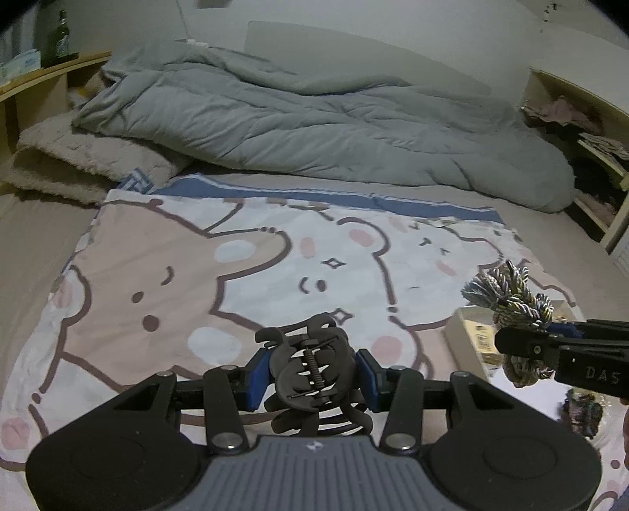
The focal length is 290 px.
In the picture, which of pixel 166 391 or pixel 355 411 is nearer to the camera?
pixel 166 391

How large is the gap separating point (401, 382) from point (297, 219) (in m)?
0.447

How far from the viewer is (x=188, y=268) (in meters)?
0.407

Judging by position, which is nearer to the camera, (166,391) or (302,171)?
(166,391)

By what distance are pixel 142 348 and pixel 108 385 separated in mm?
66

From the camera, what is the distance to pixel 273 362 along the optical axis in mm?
136

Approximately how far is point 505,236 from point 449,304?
0.356 metres

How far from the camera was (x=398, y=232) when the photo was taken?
0.555 metres

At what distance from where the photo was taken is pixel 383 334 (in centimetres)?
38.1

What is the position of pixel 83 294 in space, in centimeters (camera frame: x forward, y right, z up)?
(31.7, -32.3, -1.1)

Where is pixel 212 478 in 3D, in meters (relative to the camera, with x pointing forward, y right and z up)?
(0.047, -0.021, -0.039)

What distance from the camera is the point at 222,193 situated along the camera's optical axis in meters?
0.529

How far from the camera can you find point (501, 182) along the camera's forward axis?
0.823 meters

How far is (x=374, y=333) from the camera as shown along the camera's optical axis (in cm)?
38.1

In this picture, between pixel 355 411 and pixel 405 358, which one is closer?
pixel 355 411

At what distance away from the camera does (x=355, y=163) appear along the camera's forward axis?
711 millimetres

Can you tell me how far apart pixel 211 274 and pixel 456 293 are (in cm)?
40.3

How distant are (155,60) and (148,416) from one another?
95.4 cm

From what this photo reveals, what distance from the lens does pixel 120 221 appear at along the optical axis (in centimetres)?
41.2

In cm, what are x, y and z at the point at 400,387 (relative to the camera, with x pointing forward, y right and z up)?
(9.0, 2.8, -3.3)

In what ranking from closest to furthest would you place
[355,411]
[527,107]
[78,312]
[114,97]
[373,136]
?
[355,411], [78,312], [114,97], [373,136], [527,107]

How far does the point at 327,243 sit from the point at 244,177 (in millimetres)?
309

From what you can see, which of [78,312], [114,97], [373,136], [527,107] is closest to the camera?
[78,312]
